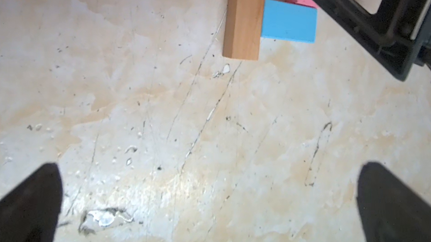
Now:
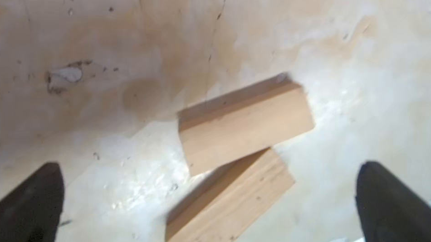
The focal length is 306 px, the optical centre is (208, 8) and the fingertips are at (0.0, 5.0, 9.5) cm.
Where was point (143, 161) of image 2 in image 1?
out of view
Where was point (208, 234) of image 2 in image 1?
out of view
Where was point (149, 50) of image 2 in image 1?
[171, 212]
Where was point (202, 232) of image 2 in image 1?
out of view
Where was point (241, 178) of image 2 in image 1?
out of view
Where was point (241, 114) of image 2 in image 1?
out of view
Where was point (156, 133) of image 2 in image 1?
out of view
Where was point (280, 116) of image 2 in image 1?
out of view
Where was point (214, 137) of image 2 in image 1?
out of view
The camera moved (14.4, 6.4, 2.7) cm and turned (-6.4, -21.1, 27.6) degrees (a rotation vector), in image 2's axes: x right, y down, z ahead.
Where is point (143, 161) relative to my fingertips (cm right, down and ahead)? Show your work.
Same point in image 1: out of view, so can't triangulate
Depth by eye ≈ 17.8 cm
Right of the camera ≈ -3.8 cm
Down from the camera ≈ 8.4 cm
Offset = (right, down, depth) - fingertips = (-3.8, 8.4, 17.8) - (0.0, 5.0, 9.5) = (-3.8, 3.4, 8.3) cm
Would closing now pinch that exact spot? no
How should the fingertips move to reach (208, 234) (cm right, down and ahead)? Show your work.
Same point in image 1: out of view, so can't triangulate
Depth by eye ≈ 16.6 cm
Right of the camera ≈ 0.0 cm
Down from the camera ≈ 11.5 cm
Offset = (right, down, depth) - fingertips = (0.0, 11.5, 16.6) - (0.0, 5.0, 9.5) = (0.0, 6.5, 7.1) cm
Would closing now pinch that exact spot? no
